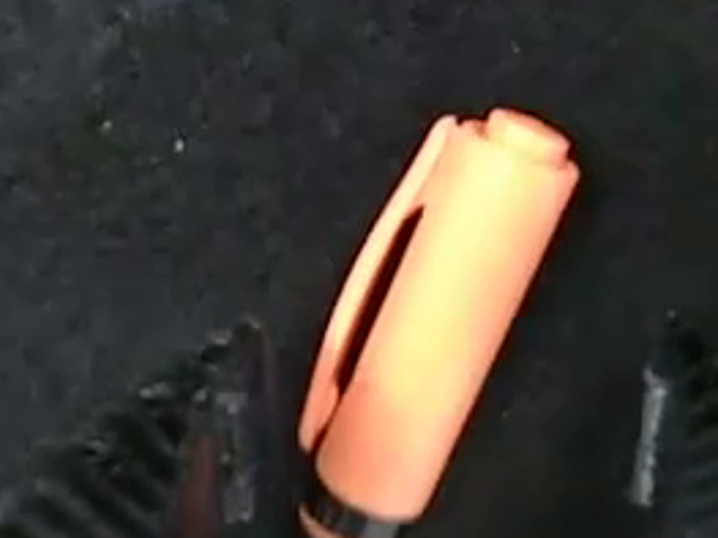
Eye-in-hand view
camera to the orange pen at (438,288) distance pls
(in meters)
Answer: About 0.12 m.
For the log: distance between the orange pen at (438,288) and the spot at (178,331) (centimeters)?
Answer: Approximately 3 cm.
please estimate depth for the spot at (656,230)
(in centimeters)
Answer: The spot at (656,230) sits about 13 cm away.
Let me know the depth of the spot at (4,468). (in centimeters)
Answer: 14 cm or so.
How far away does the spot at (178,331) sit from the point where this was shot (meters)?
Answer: About 0.14 m from the camera.
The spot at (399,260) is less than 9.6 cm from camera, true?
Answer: no
